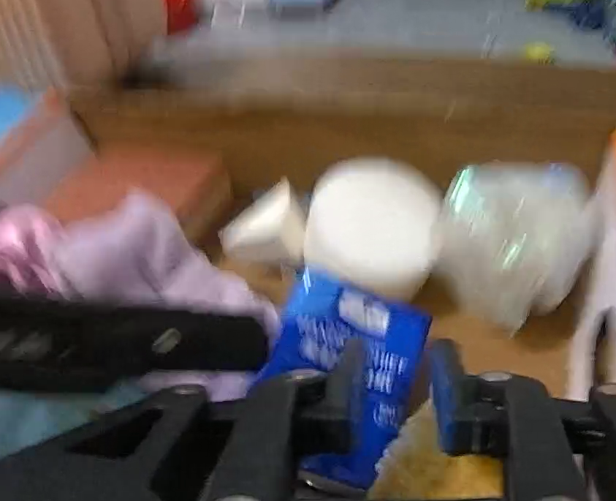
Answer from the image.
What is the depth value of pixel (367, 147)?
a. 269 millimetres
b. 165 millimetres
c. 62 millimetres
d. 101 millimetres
a
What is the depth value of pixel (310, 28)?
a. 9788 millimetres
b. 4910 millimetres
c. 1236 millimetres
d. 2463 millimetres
d
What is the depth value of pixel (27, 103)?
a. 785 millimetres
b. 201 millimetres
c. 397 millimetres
c
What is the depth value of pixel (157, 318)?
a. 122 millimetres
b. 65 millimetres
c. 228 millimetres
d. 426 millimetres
a
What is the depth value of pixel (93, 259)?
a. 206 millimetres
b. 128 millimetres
a
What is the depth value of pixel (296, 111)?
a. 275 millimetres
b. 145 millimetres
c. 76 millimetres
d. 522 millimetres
a
